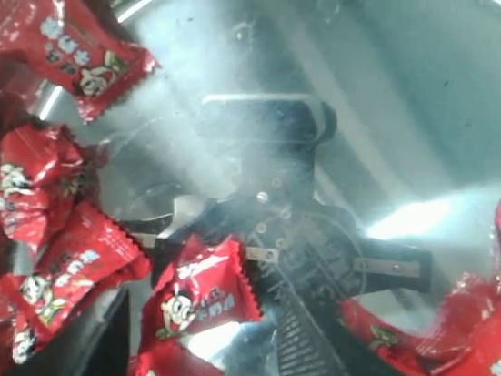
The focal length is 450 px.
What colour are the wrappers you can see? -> The wrappers are red.
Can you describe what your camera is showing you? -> Several small wrapped items with cartoon faces on them lie around the left and bottom of the view, with more at the right edge. In the middle is a dark, cross-shaped mechanical structure with screws, seen against a shiny, pale grey-green surface. It looks like a reflection of a gripper or camera mount.
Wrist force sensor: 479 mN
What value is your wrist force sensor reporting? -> My wrist force sensor is reporting 479 mN.
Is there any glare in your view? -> Yes, there are bright white patches of glare on the shiny surface and a hazy streak across the middle.
